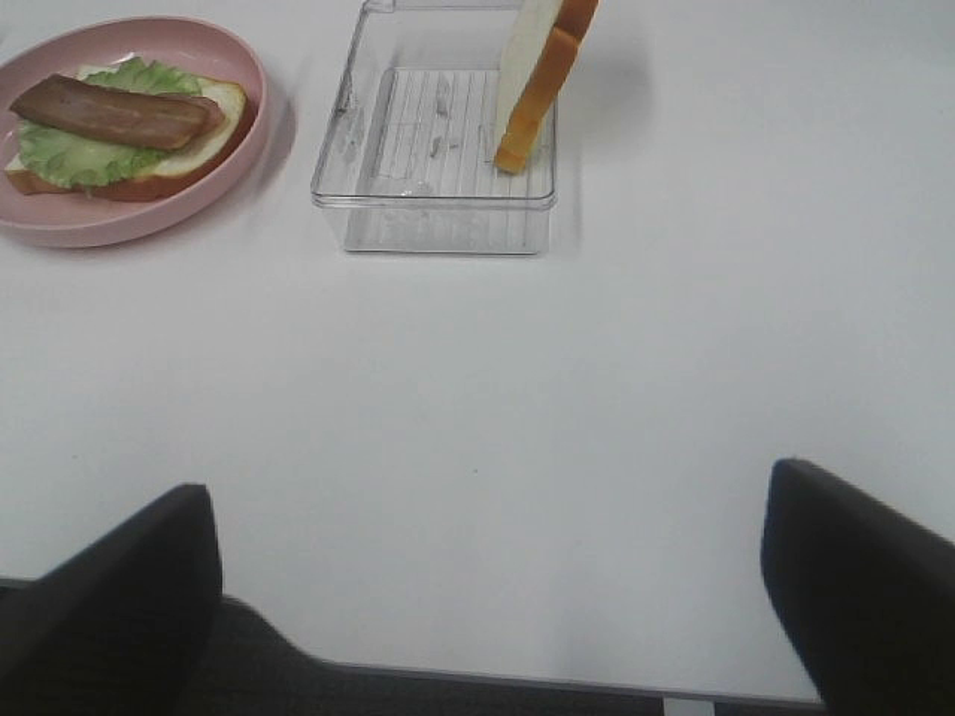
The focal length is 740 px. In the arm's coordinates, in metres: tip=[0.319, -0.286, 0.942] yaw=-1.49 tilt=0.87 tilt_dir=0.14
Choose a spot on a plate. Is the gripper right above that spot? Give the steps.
Plate: at (48, 220)
Spot straight below the gripper: (495, 657)
Offset right in the picture ≈ -0.263 m
Offset up in the picture ≈ 0.246 m
Picture right, in the arm's axes = (cos(yaw), sin(yaw)) = (cos(-1.49), sin(-1.49)) = (0.081, -0.997)
Picture up, in the arm's axes = (-sin(yaw), cos(yaw)) = (0.997, 0.081)
Move = offset right × picture right + offset up × picture up = -0.263 × (0.081, -0.997) + 0.246 × (0.997, 0.081) = (0.224, 0.282) m
New position = tip + move = (0.319, -0.286) + (0.224, 0.282) = (0.543, -0.004) m
Distance to move = √(0.224² + 0.282²) = 0.360 m
Lined up (within 0.02 m)? 0.360 ≥ 0.02, so no
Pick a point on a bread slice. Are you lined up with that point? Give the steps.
Bread slice: at (539, 55)
Spot straight below the gripper: (495, 657)
Offset right in the picture ≈ 0.028 m
Offset up in the picture ≈ 0.284 m
Picture right, in the arm's axes = (cos(yaw), sin(yaw)) = (cos(-1.49), sin(-1.49)) = (0.081, -0.997)
Picture up, in the arm's axes = (-sin(yaw), cos(yaw)) = (0.997, 0.081)
Move = offset right × picture right + offset up × picture up = 0.028 × (0.081, -0.997) + 0.284 × (0.997, 0.081) = (0.285, -0.005) m
New position = tip + move = (0.319, -0.286) + (0.285, -0.005) = (0.604, -0.291) m
Distance to move = √(0.285² + (-0.005)²) = 0.285 m
Lined up (within 0.02 m)? 0.285 ≥ 0.02, so no
